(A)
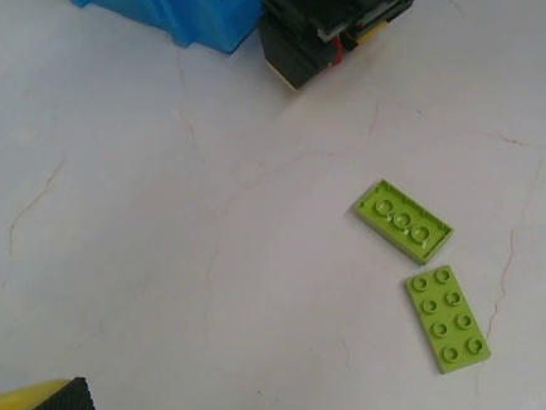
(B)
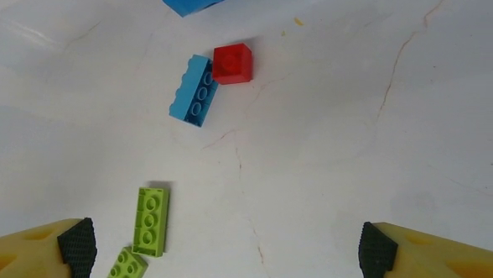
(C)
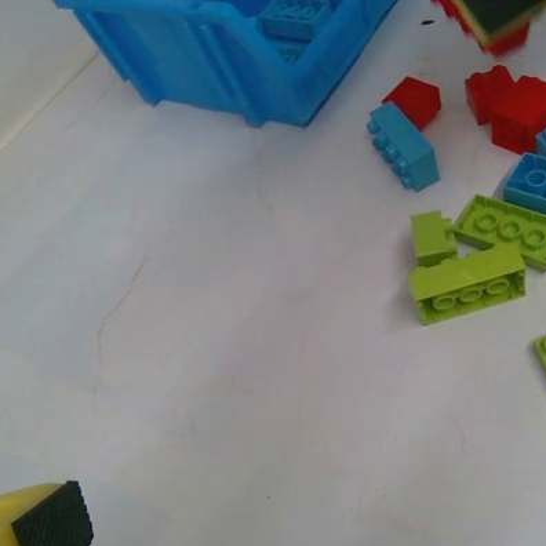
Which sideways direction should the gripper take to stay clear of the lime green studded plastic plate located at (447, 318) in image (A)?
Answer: left
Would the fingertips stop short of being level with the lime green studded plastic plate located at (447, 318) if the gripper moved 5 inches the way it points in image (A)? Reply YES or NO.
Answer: YES
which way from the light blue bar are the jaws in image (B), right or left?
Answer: right
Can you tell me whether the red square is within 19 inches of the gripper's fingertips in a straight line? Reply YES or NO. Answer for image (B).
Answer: YES
